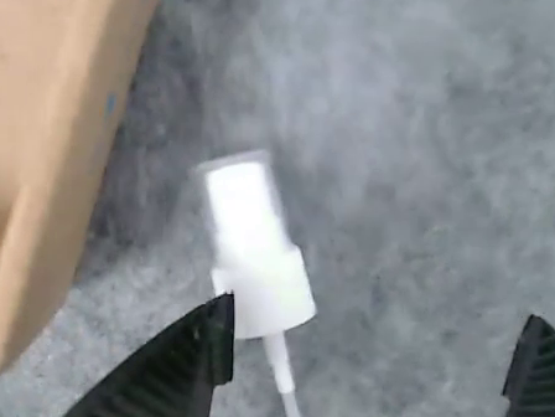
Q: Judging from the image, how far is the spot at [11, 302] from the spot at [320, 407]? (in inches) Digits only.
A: 3.7
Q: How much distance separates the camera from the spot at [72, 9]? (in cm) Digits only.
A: 13.7
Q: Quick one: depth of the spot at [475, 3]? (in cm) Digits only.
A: 14.9
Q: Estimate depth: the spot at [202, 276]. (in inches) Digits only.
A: 5.7
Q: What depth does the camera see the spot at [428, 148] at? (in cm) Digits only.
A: 15.1
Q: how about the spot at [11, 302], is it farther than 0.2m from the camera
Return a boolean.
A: false
